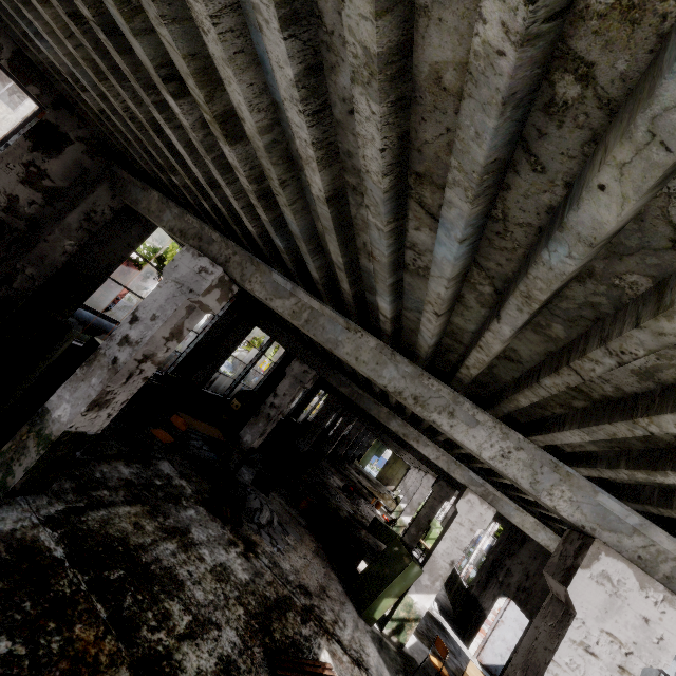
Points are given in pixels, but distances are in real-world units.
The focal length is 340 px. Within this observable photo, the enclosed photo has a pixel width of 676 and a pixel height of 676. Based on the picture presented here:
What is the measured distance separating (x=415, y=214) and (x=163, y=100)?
2.71m

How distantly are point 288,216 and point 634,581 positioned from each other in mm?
4498

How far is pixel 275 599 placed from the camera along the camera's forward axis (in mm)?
6254

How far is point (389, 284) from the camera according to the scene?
3004mm

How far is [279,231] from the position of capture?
388 cm

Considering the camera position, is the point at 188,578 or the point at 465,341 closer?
the point at 465,341

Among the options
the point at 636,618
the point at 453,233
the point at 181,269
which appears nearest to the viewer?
the point at 453,233

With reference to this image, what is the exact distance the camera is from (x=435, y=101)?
1.48m

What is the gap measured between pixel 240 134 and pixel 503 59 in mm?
2312

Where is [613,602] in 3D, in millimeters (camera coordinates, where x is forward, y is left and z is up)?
(2947, -2399, -2307)

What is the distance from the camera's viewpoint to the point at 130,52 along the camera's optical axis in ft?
9.06

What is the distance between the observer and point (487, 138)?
4.19 ft

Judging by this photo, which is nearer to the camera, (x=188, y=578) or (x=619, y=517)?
(x=619, y=517)

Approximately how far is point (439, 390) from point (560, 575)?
2.03 meters

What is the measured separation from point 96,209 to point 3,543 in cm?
514

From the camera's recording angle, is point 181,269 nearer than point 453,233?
No

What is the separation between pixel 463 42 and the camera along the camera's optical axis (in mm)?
1224

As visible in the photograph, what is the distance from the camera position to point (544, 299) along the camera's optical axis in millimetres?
1805

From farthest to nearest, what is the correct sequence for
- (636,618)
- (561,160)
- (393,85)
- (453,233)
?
(636,618)
(453,233)
(393,85)
(561,160)

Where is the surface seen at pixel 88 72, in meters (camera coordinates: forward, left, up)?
(3.54, 2.61, 2.78)

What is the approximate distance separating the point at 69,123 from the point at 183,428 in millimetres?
6094

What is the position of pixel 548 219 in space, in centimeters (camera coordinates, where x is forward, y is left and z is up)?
(159, -99, 56)

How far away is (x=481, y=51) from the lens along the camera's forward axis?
41.6 inches
